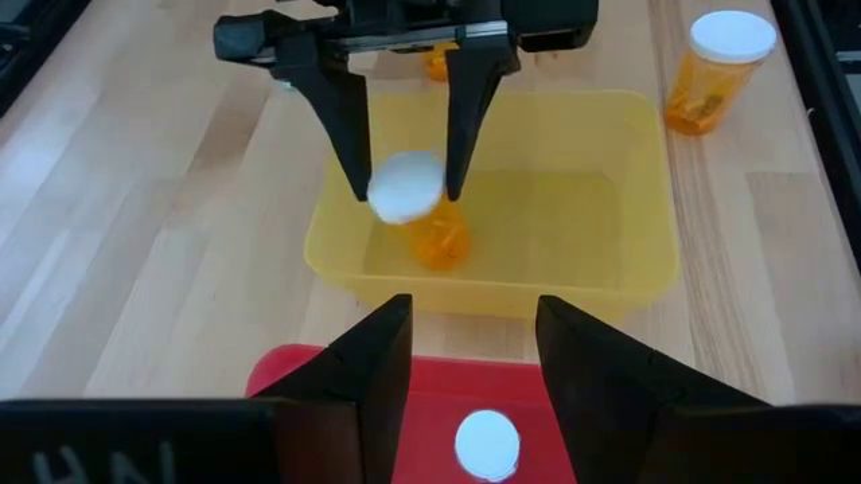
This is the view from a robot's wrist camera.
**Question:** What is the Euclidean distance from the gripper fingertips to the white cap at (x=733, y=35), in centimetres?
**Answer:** I'd put it at 26.5 centimetres.

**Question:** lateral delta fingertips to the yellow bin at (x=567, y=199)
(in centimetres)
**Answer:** Should be 8.1 centimetres to the right.

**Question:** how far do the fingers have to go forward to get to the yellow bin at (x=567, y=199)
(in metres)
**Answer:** Roughly 0.197 metres ahead of the tips.

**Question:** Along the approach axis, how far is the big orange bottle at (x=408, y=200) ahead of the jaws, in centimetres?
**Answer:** 13.3 centimetres or so.

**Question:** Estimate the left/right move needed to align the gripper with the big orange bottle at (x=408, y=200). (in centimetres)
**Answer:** 2.5 centimetres to the left or so.

